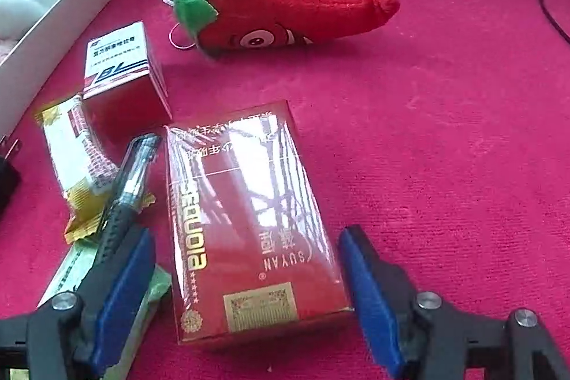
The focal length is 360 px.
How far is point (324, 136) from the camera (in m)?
0.156
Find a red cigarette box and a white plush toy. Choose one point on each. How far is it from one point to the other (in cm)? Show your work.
Red cigarette box: at (258, 268), depth ≈ 9.8 cm
White plush toy: at (11, 5), depth ≈ 17.9 cm
Gap in the image plane ≈ 19.6 cm
Depth gap = 17.9 - 9.8 = 8.1 cm
Total distance = √(gap in the image plane² + depth gap²) = √(19.6² + 8.1²) = 21.2 cm
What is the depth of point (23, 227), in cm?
14.4
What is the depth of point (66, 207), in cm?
15.0
